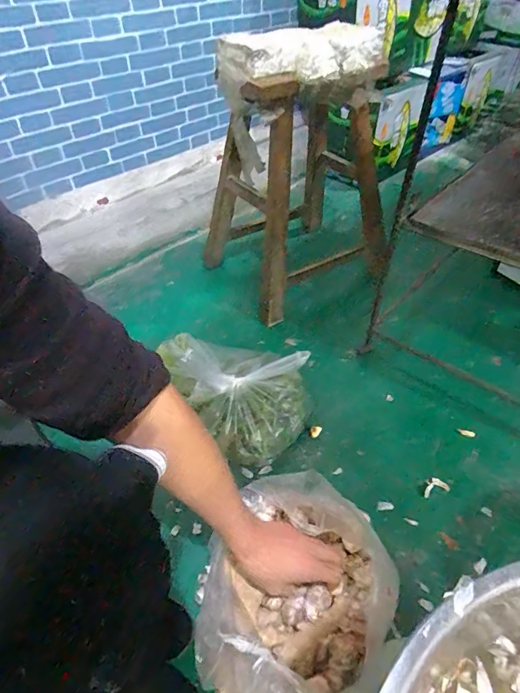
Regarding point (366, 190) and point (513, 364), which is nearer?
point (513, 364)

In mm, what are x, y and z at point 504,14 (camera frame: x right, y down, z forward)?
(864, -1174, 1534)

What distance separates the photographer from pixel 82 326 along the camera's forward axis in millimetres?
321

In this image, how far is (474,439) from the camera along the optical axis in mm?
732

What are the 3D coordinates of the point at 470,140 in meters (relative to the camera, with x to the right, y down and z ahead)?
(0.867, -0.850, 1.788)

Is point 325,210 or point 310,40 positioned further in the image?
point 325,210

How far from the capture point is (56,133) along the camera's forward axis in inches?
12.14

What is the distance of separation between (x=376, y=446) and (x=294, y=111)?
23.43 inches

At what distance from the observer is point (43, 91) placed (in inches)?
11.33

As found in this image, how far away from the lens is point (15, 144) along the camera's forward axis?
0.300 m

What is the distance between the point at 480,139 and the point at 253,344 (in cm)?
145.1

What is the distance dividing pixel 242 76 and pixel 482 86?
133.5 centimetres

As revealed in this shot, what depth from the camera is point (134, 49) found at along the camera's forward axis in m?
0.292

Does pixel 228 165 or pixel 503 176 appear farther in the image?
pixel 228 165

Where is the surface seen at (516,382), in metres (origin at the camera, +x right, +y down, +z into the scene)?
(0.511, 0.072, 0.864)

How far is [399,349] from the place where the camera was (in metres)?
0.857

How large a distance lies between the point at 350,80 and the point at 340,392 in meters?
0.568

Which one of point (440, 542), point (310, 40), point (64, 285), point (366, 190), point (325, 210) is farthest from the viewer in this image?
point (325, 210)

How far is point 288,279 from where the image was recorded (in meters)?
1.017

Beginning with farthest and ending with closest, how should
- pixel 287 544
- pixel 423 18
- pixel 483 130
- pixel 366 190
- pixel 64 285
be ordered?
pixel 483 130
pixel 423 18
pixel 366 190
pixel 287 544
pixel 64 285

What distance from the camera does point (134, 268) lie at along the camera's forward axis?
1.103 meters

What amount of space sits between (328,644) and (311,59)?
86.6cm

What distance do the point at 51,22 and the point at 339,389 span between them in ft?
2.207
